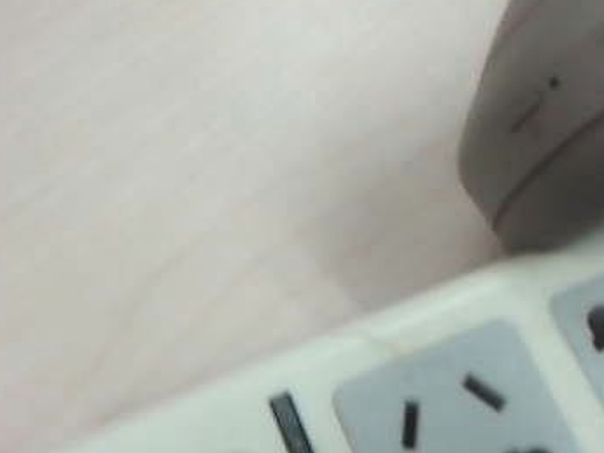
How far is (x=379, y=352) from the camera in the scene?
13.1 centimetres

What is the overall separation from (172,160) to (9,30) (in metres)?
0.06

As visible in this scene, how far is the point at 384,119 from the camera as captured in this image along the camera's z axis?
192 mm

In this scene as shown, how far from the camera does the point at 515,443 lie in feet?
0.41

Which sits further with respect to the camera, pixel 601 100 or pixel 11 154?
pixel 11 154

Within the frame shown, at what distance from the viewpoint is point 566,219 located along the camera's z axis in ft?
0.42

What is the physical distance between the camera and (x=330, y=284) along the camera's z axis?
17.5 cm

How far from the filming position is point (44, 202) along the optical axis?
18.7 cm

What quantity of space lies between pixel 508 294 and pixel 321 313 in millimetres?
50

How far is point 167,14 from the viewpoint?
0.682 ft

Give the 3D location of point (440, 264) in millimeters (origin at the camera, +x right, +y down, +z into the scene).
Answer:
(31, 9, 175)

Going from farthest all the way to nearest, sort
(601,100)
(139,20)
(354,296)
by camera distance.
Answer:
(139,20) → (354,296) → (601,100)

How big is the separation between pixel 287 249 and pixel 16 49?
8.7cm

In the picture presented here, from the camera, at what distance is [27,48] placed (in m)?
0.20

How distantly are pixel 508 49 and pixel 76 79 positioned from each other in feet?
0.37

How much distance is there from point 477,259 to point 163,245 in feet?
0.23

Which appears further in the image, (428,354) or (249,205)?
(249,205)

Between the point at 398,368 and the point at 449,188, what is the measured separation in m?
0.07

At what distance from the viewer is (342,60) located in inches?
7.87

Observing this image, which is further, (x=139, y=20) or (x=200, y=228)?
(x=139, y=20)

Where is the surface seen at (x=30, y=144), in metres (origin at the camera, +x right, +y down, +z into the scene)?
(-0.064, -0.019, 0.194)

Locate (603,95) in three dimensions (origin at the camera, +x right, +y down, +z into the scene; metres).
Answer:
(0.045, -0.019, 0.116)

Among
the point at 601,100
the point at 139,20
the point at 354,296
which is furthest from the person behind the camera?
the point at 139,20
